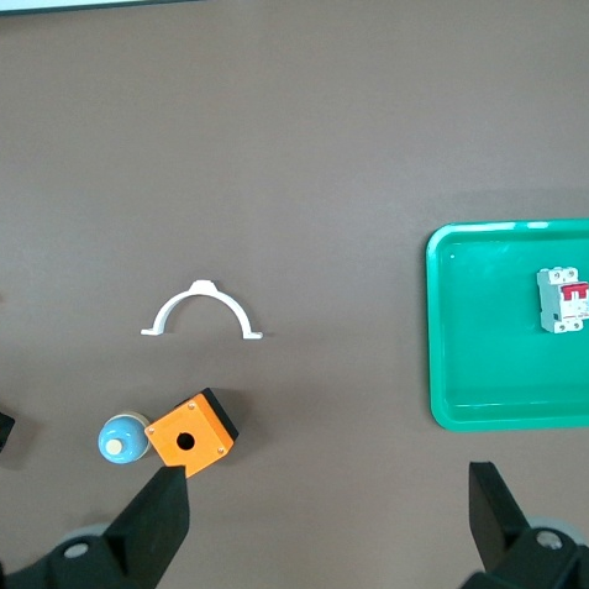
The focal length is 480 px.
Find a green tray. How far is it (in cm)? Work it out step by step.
Position in the image: (503, 373)
Opposite edges: (557, 219), (563, 426)
Size in the image = √((563 − 557)² + (426 − 219)²) = 207 px
Actual size ≈ 26.2 cm
Depth = focal length × actual size ÷ size in the image = 480 × 26.2 ÷ 207 = 60.8 cm
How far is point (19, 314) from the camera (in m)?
0.62
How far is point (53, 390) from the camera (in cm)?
62.4
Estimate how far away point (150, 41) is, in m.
0.60
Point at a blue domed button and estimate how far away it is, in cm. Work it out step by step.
Position in the image: (125, 443)
Opposite edges: (124, 413), (124, 463)
Size in the image = 463 − 413 = 50 px
Actual size ≈ 6.2 cm
Depth = focal length × actual size ÷ size in the image = 480 × 6.2 ÷ 50 = 59.5 cm
